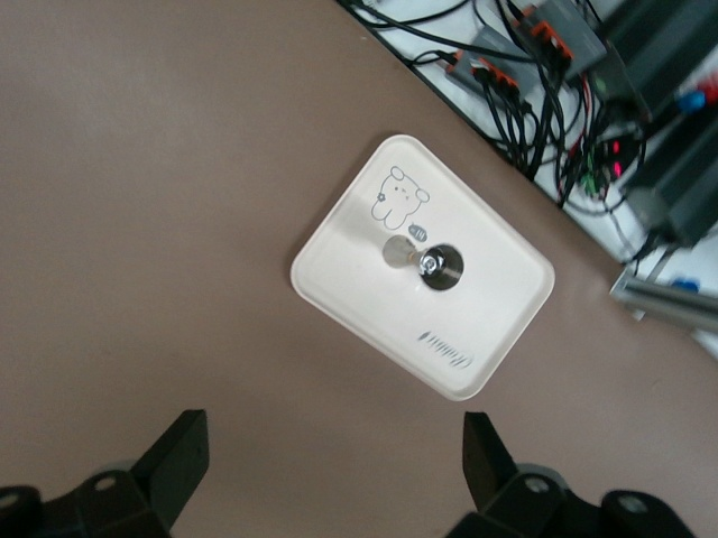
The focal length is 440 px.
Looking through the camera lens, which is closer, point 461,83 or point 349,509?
point 461,83

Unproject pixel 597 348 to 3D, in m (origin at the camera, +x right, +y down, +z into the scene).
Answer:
(0.350, 0.111, 0.644)

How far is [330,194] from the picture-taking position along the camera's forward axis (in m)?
0.489

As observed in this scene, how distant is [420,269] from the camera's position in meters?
0.419

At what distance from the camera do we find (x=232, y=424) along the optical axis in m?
0.510

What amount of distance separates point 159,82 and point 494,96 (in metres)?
0.367

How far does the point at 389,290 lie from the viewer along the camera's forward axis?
52.9 centimetres

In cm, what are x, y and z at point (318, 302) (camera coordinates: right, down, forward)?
(-5.1, 3.3, 50.4)

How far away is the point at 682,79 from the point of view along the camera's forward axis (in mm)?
528

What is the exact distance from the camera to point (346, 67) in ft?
1.534

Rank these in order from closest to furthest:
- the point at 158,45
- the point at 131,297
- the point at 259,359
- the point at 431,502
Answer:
the point at 158,45 → the point at 131,297 → the point at 259,359 → the point at 431,502

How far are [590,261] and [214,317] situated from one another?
0.502m

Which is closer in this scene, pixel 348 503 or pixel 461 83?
pixel 461 83

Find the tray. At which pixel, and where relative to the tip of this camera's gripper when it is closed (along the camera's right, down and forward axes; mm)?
(349,270), offset (-5, -66, 345)

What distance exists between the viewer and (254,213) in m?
0.470

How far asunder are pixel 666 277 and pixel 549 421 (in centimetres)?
28.1

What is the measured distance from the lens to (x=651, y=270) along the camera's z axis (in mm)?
638

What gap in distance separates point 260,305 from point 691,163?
1.880ft
